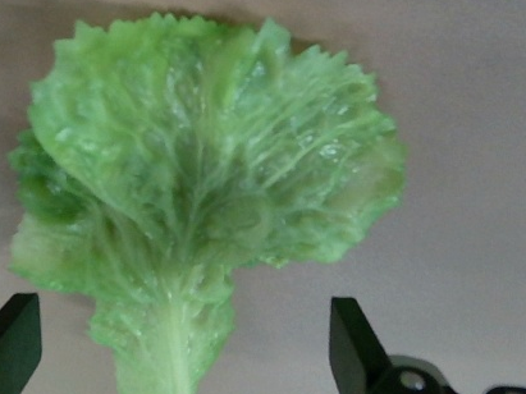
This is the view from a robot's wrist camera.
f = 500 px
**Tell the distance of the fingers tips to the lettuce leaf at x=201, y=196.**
The fingertips are 4.7 centimeters from the lettuce leaf at x=201, y=196.

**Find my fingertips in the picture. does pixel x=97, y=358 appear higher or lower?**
Pixel x=97, y=358 is lower in the picture.

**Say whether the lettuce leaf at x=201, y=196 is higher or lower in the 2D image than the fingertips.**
In the 2D image, the lettuce leaf at x=201, y=196 appears higher than the fingertips.

